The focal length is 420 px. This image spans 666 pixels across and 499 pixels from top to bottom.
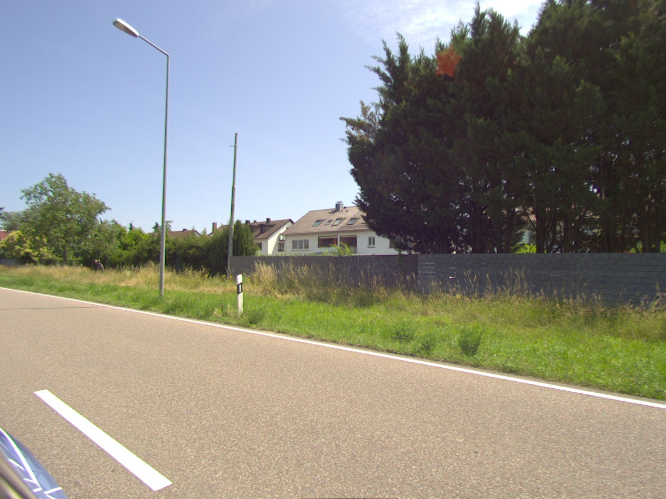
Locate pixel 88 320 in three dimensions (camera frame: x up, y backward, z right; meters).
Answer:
(-1.71, -10.52, -6.03)

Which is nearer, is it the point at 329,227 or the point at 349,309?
the point at 349,309

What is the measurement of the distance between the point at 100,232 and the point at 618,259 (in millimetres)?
48566

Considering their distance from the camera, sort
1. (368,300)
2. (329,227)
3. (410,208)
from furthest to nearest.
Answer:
(329,227), (410,208), (368,300)

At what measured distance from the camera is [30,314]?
11.8 meters

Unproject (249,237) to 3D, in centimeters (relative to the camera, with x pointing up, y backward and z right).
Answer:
(85, -3041, -598)

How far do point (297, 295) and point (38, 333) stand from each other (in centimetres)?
786

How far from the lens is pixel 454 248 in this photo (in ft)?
70.3

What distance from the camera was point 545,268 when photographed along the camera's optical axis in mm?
15194

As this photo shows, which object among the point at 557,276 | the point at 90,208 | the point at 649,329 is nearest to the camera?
the point at 649,329

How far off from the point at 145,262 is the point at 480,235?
30.3m

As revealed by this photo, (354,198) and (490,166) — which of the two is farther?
(354,198)

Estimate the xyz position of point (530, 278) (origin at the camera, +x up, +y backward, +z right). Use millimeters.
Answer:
(-1068, -15595, 7542)

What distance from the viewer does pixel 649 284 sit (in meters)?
13.2

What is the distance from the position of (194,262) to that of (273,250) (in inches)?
1665

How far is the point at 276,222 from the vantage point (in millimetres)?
80144

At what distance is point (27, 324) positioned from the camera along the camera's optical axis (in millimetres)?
9832

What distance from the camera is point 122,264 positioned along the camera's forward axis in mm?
41551

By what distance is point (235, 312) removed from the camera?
35.6 ft

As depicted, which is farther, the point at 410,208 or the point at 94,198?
the point at 94,198

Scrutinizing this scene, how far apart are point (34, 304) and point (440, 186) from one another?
579 inches

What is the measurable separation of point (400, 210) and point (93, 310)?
11242 millimetres

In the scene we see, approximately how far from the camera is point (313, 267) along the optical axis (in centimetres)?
2359
